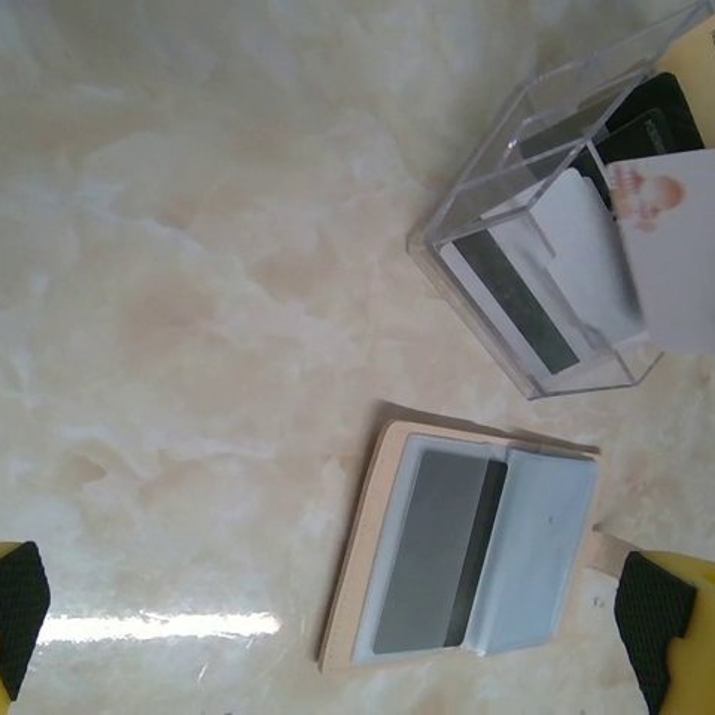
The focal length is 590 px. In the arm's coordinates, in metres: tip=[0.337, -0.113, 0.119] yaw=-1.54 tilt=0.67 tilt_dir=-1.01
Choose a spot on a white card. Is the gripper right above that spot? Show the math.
White card: pixel (702, 246)
Where the gripper would land: (138, 435)
Gap right in the image ≈ 0.164 m
Gap up in the image ≈ 0.060 m
Image right, in the arm's axes = (cos(yaw), sin(yaw)) = (cos(-1.54), sin(-1.54)) = (0.031, -1.000)
Image up, in the arm's axes = (-sin(yaw), cos(yaw)) = (1.000, 0.031)
Move = gap right * image right + gap up * image up = 0.164 * (0.031, -1.000) + 0.060 * (1.000, 0.031) = (0.065, -0.162) m
Target = tip + move = (0.337, -0.113) + (0.065, -0.162) = (0.402, -0.275) m
Distance to move = sqrt(0.065^2 + (-0.162)^2) = 0.175 m
Lined up (within 0.02 m)? 0.175 >= 0.02, so no
